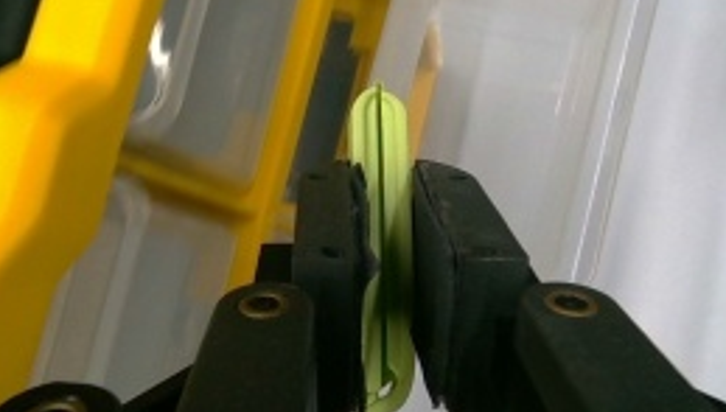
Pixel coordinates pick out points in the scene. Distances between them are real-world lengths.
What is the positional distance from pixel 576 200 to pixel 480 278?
11.2 cm

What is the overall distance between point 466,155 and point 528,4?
0.149 metres

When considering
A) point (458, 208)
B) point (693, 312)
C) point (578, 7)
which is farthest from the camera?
point (693, 312)

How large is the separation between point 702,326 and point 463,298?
0.327m

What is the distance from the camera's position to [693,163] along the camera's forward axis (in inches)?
14.25

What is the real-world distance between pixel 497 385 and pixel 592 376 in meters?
0.023

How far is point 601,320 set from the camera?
0.071m

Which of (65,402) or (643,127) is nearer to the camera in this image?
(65,402)

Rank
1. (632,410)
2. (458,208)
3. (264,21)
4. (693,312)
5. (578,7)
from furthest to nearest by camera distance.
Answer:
(693,312)
(578,7)
(264,21)
(458,208)
(632,410)

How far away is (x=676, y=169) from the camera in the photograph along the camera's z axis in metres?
0.363

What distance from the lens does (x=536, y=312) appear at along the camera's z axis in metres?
0.074

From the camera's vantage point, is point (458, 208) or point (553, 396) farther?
point (458, 208)

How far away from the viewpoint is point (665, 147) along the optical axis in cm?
36.6

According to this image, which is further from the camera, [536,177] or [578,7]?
[536,177]

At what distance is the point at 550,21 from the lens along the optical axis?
0.256 m

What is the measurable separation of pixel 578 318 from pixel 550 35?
21.8 cm

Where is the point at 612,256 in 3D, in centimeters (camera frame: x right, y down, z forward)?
(14.7, 3.0, 36.3)

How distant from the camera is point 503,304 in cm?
8.1

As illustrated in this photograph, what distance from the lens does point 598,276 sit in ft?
1.190

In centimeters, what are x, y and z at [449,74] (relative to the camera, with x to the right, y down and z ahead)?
(5.6, -8.5, 39.9)

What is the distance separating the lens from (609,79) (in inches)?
7.19

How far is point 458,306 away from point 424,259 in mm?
15

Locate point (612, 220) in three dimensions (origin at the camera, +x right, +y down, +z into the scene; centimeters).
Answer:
(14.8, 0.8, 36.7)
